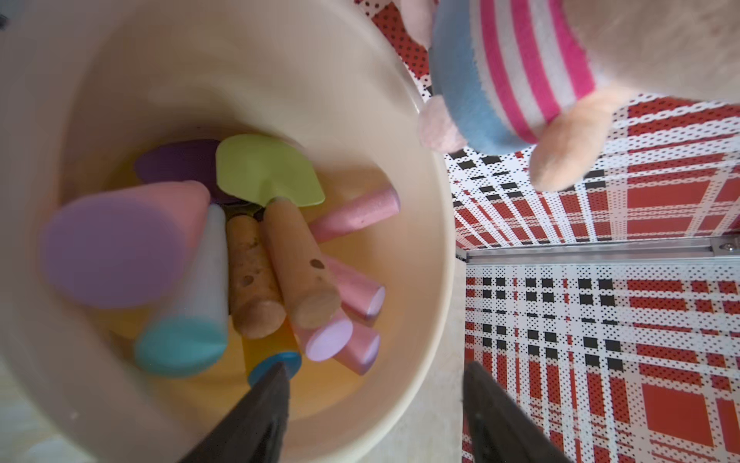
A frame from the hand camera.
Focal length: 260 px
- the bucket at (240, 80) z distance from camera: 0.142 metres
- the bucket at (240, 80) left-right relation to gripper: left
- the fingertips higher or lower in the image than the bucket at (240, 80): lower
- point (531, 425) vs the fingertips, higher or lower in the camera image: lower
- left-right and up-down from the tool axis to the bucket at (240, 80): left 0.073 metres, up 0.092 metres
